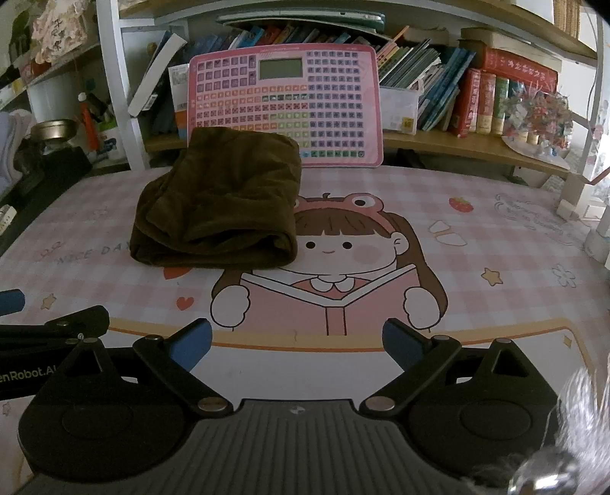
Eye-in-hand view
### Who's closer to the camera, the point at (x=232, y=127) or the point at (x=140, y=282)?
the point at (x=140, y=282)

### Of the two, the point at (x=217, y=142) and the point at (x=114, y=207), which is closest to the camera?
the point at (x=217, y=142)

### From where the camera stands, is the point at (x=410, y=253) or the point at (x=329, y=117) closer?
the point at (x=410, y=253)

### camera to the point at (x=121, y=318) distance pls
I need it in metres.
about 0.223 meters

### Distance, the point at (x=121, y=318) to the point at (x=114, y=207), in metres?
about 0.248 meters

### Measure the straight-line distance from the point at (x=329, y=117) to the point at (x=140, y=282). I need it in metres.
about 0.354 meters

### Judging from the image, how far is the point at (x=410, y=253) from the point at (x=232, y=127), in metres?
about 0.329 meters

